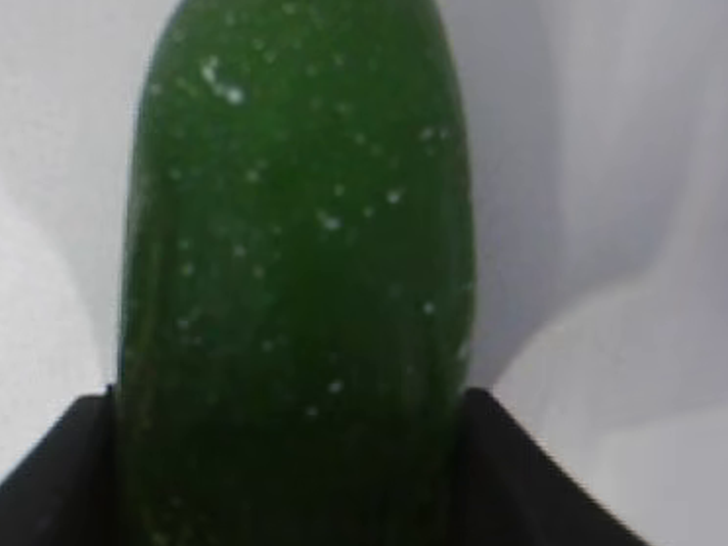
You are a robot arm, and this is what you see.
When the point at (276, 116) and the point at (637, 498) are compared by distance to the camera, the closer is the point at (276, 116).
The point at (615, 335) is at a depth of 0.137 m.
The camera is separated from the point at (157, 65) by 0.099 m.
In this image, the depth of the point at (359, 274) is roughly 0.093 m.
